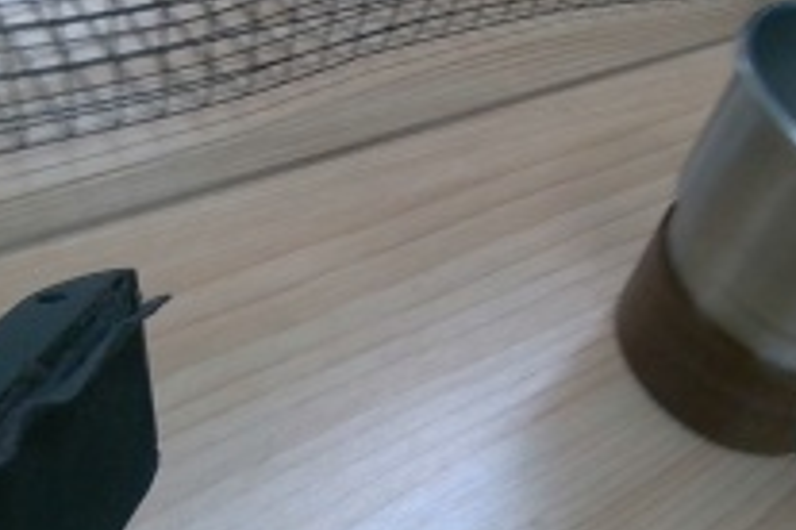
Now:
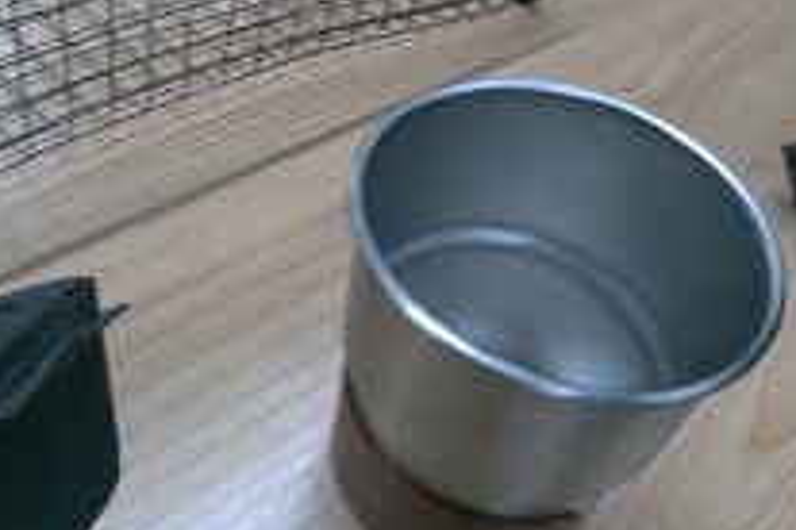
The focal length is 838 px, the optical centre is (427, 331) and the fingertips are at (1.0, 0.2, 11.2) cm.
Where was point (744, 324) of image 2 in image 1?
out of view
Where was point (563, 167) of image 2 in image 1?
out of view
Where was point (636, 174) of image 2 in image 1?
out of view
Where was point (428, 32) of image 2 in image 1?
[660, 5]
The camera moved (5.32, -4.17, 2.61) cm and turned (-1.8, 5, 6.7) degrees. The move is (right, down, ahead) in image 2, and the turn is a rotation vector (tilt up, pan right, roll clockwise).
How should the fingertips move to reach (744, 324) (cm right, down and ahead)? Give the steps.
Same point in image 1: out of view, so can't triangulate
Depth by eye ≈ 15.2 cm
Right of the camera = (x - centre x) · depth / focal length = (744 - 427) · 15.2 / 838 = 5.7 cm
Down from the camera = (y - centre y) · depth / focal length = (324 - 331) · 15.2 / 838 = -0.1 cm
Offset = (right, down, depth) - fingertips = (5.7, -0.1, 15.2) - (1.0, 0.2, 11.2) = (4.7, -0.3, 4.0) cm
If I closed now, would that point be between the fingertips? no
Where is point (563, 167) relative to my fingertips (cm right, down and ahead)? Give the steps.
Same point in image 1: out of view, so can't triangulate
Depth by eye ≈ 18.4 cm
Right of the camera = (x - centre x) · depth / focal length = (563 - 427) · 18.4 / 838 = 3.0 cm
Down from the camera = (y - centre y) · depth / focal length = (167 - 331) · 18.4 / 838 = -3.6 cm
Offset = (right, down, depth) - fingertips = (3.0, -3.6, 18.4) - (1.0, 0.2, 11.2) = (2.0, -3.8, 7.2) cm
If I closed now, would that point be between the fingertips? no
